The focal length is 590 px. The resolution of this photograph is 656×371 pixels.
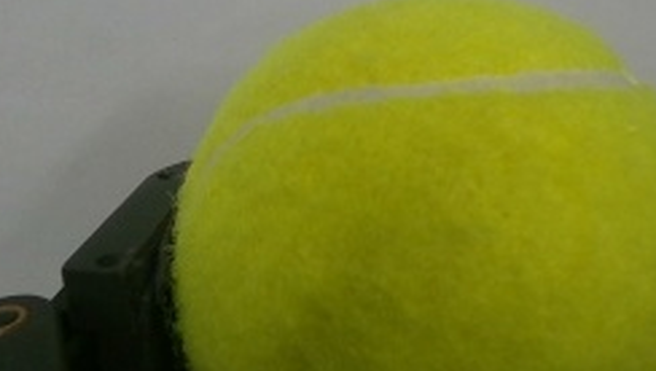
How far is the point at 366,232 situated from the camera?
0.05 m

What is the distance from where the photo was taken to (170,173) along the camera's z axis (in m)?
0.11

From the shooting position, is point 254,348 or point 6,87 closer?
point 254,348

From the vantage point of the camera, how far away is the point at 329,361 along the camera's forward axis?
0.05 m

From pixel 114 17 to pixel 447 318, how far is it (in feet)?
0.32

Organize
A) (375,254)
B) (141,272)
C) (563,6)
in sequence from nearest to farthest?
(375,254), (141,272), (563,6)

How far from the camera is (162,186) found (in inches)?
3.56

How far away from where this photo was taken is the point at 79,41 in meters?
0.12

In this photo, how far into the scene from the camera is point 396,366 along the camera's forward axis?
5.3 centimetres

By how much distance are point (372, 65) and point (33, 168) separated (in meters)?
0.08

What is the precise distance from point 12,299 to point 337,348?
43mm

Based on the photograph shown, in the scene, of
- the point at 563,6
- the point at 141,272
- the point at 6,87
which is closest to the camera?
the point at 141,272

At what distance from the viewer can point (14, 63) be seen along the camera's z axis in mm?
114

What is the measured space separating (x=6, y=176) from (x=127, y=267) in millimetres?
52

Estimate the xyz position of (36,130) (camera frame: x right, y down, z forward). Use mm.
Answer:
(-54, -10, 111)

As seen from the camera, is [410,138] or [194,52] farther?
[194,52]

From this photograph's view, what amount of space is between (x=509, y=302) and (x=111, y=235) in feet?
0.17

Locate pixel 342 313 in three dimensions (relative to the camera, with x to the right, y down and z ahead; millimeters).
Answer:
(1, 12, 53)

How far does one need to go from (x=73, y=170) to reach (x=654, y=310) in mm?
96

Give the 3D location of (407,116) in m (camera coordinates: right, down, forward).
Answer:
(0.007, -0.006, 0.054)

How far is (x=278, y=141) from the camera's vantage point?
5.7 centimetres

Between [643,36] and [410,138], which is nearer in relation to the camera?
[410,138]

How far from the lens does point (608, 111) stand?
5.6 cm
